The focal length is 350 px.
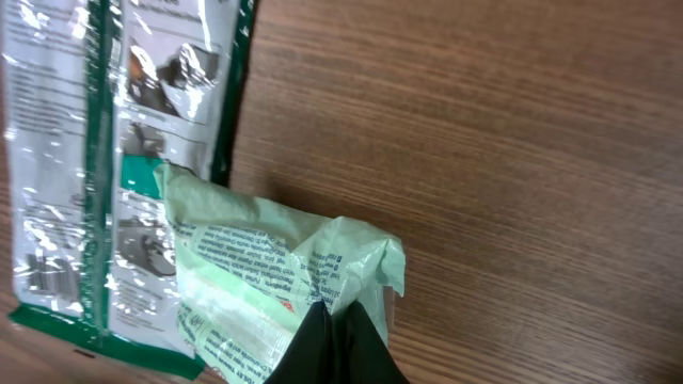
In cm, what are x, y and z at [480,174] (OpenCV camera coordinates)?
(6.6, -0.8, 16.0)

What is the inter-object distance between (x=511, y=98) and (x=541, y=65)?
0.017m

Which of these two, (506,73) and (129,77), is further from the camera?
(129,77)

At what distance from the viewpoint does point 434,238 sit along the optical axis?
17.3 cm

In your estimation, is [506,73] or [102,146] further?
[102,146]

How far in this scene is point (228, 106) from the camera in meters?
0.172

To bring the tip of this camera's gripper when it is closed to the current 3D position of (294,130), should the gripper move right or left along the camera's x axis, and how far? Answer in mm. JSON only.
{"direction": "left", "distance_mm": 22}

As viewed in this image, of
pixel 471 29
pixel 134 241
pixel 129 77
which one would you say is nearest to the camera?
pixel 471 29

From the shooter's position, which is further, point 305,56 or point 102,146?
point 102,146

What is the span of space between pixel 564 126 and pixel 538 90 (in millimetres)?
19

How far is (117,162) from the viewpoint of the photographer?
187 mm

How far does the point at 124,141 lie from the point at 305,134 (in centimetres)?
9.8

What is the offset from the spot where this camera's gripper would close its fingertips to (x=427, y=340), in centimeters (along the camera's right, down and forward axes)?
(4.9, 4.7, 9.3)

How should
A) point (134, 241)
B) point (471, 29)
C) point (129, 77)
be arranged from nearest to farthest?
1. point (471, 29)
2. point (129, 77)
3. point (134, 241)

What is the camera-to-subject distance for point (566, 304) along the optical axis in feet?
0.548

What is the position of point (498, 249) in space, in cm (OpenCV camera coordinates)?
(7.8, 2.8, 16.7)

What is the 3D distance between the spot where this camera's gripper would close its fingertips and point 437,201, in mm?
92

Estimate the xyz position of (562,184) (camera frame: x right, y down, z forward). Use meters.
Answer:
(0.101, -0.003, 0.154)

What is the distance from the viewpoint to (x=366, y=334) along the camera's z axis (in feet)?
0.235

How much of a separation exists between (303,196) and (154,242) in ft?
0.295

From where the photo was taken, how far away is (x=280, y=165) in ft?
0.592

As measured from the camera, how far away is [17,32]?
17.7cm

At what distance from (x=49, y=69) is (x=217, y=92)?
0.314 feet

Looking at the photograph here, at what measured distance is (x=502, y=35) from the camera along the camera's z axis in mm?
145

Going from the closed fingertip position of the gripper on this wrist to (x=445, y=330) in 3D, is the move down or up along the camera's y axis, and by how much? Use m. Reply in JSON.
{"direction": "down", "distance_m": 0.039}

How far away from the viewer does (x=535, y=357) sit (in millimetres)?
178

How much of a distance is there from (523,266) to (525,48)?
0.100 m
